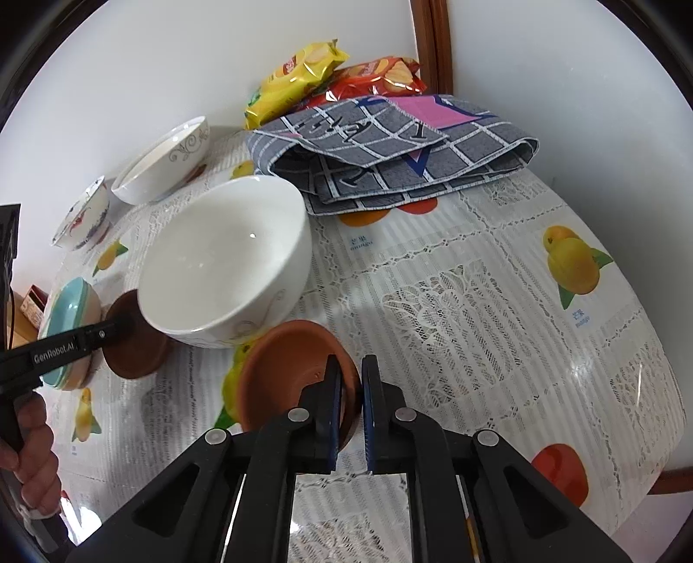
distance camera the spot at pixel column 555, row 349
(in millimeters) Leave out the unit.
128
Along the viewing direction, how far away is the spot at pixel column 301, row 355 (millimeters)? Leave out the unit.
120
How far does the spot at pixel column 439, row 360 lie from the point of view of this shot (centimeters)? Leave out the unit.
14.1
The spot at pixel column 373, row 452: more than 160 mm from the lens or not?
no
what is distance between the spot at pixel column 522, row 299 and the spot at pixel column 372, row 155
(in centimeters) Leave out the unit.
16.2
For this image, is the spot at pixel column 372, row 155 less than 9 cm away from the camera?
no
